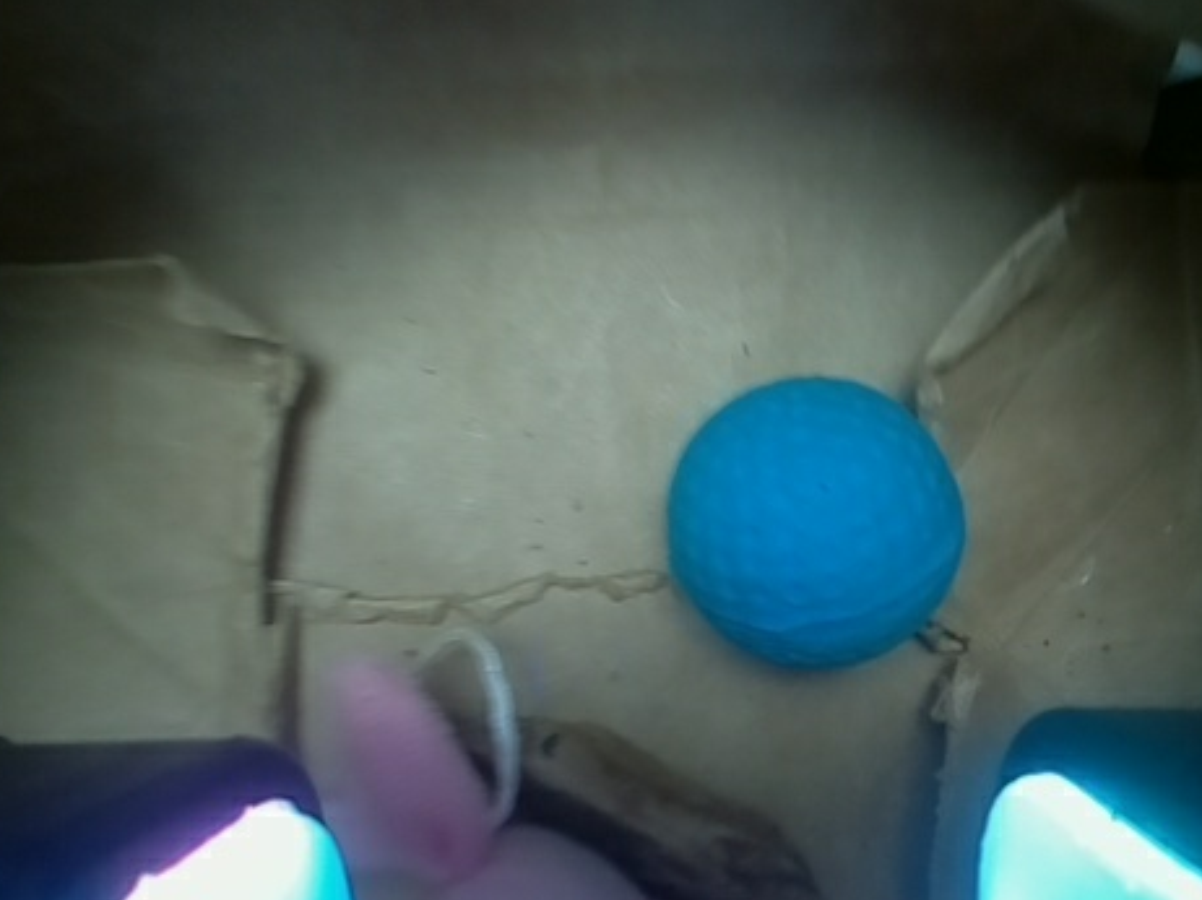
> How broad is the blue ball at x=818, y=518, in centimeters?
4.0cm.
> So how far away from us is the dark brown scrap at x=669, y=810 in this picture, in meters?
0.122m.
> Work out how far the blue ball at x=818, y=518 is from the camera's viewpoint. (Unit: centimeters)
10.9cm.
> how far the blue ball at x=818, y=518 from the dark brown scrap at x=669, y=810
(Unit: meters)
0.047m.
